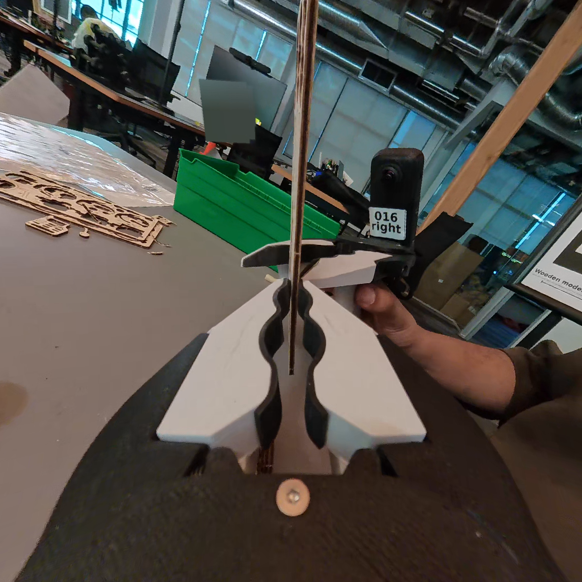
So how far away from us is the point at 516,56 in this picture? From the viewpoint of this photo, the point at 516,56 is 2.93 m away.
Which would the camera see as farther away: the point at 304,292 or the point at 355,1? For the point at 304,292 versus the point at 355,1, the deeper object is the point at 355,1.
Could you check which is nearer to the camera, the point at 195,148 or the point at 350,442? Out of the point at 195,148 and the point at 350,442, closest to the camera is the point at 350,442.
